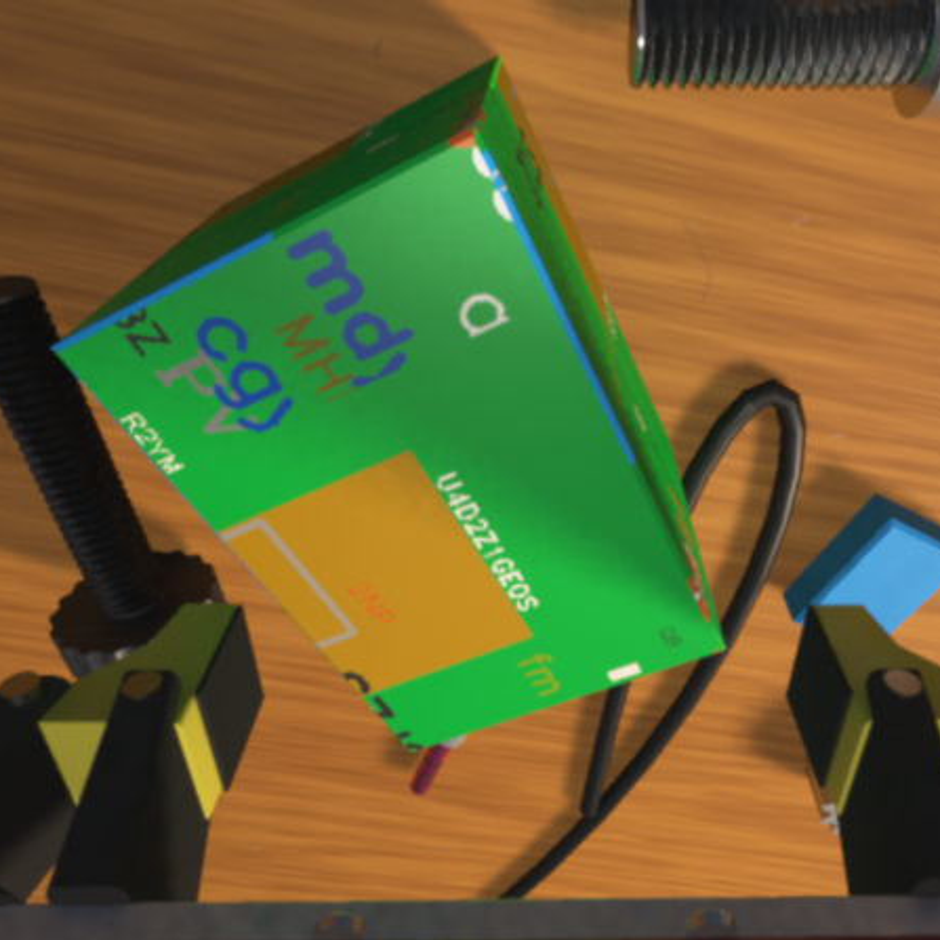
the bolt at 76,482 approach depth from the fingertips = 56 mm
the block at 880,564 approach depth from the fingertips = 67 mm
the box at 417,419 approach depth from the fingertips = 6 mm
